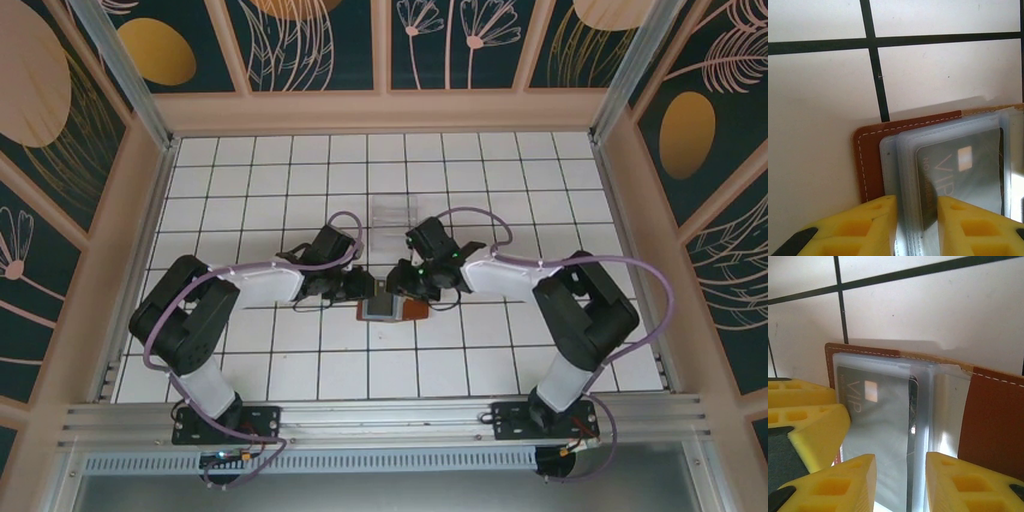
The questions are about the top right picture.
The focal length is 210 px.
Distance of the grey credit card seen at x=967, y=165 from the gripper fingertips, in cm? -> 3.2 centimetres
